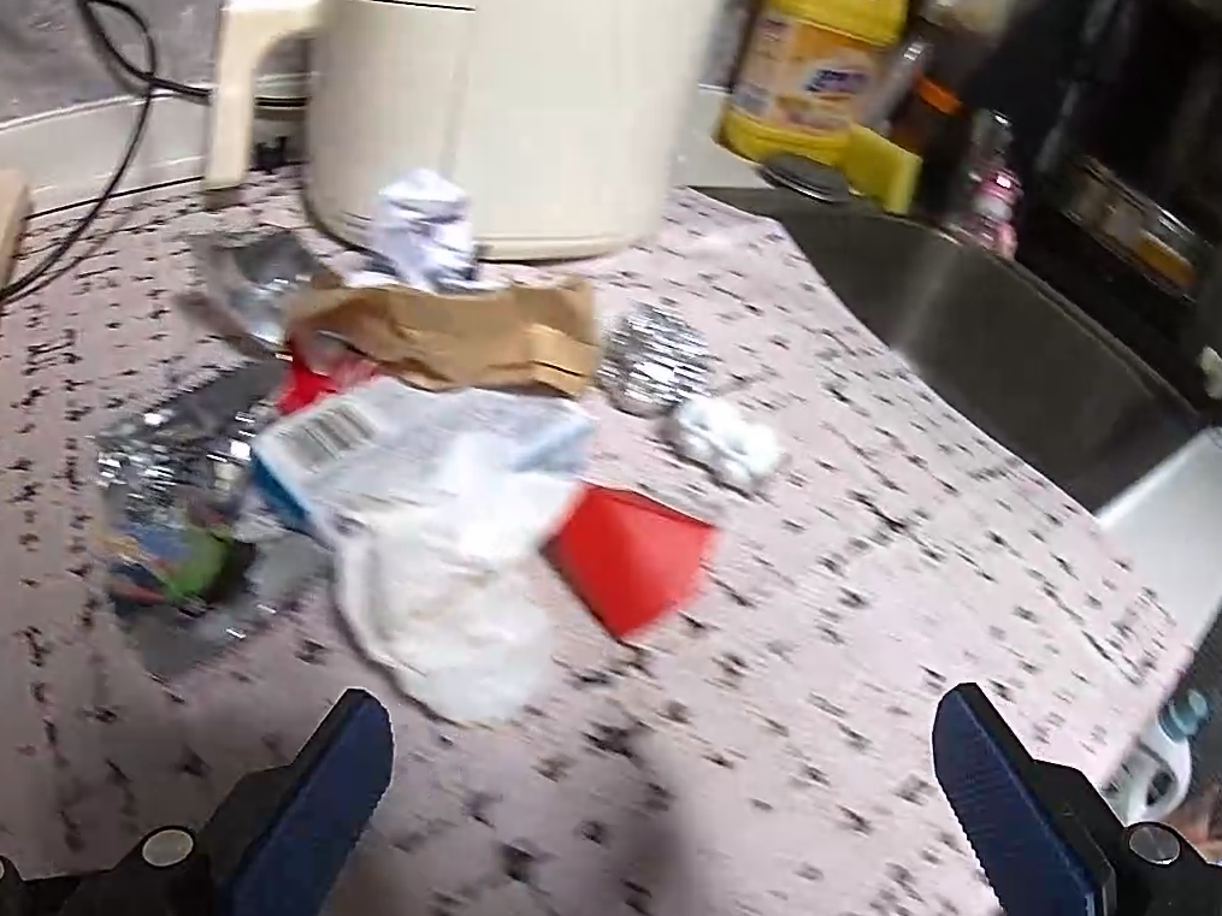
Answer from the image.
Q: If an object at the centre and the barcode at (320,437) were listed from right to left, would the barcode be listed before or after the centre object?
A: after
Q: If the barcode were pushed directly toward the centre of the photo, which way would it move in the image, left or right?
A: right
